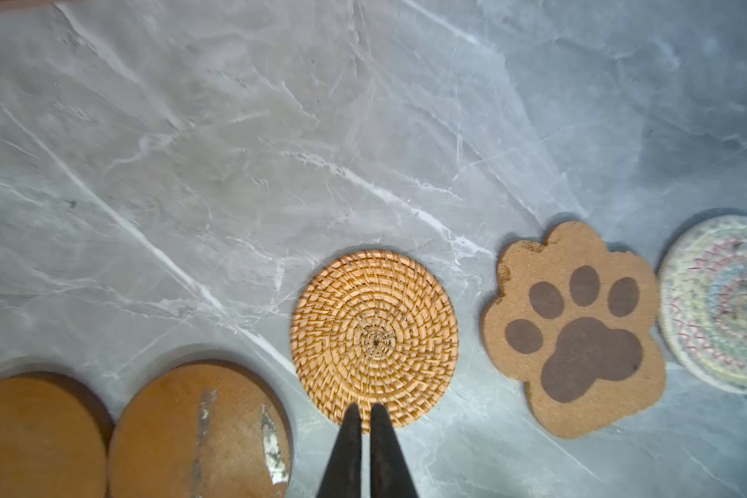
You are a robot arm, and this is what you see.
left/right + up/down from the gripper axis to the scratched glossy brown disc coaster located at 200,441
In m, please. Shift 0.098 m to the left and 0.098 m down.
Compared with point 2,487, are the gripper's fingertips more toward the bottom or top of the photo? The gripper's fingertips are closer to the top edge than point 2,487.
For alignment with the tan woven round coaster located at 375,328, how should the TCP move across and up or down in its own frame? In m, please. To line the gripper up with the tan woven round coaster located at 375,328 in its own frame, it should move 0.008 m to the right and 0.048 m down.
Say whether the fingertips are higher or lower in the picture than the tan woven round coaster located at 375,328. The fingertips are lower in the picture.
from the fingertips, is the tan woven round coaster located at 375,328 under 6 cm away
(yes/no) no
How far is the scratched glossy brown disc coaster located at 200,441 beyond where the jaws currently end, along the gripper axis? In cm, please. Around 6.0 cm to go.
